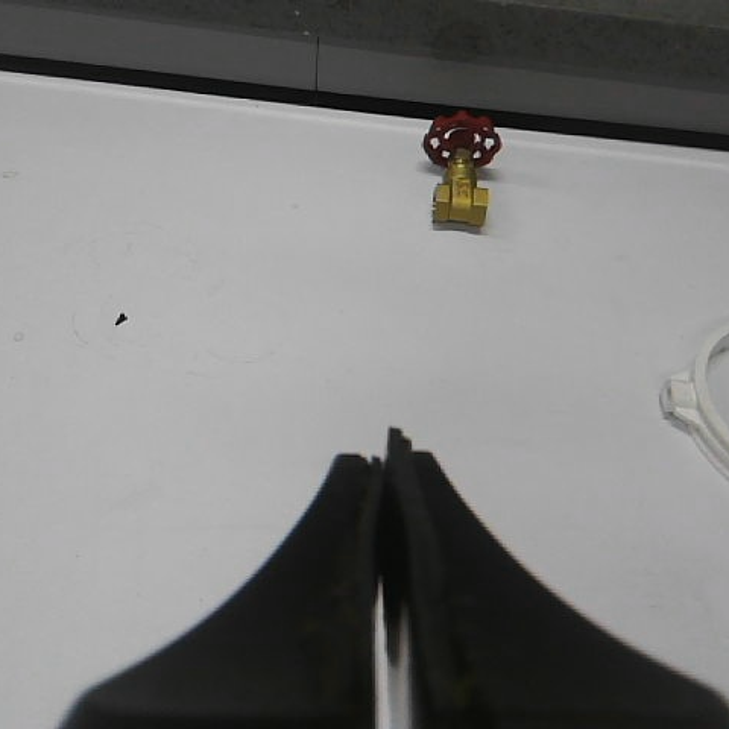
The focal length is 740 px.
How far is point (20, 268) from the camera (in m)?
0.426
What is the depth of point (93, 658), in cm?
29.5
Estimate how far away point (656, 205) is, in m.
0.518
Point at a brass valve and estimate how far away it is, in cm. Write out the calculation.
Location: (462, 143)
Endpoints: (455, 220), (465, 111)
Span in pixels = √((465 - 455)² + (220 - 111)²) = 109 px
Real span ≈ 7.1 cm
Depth = focal length × real span / span in pixels = 740 × 7.1 / 109 = 48.2 cm
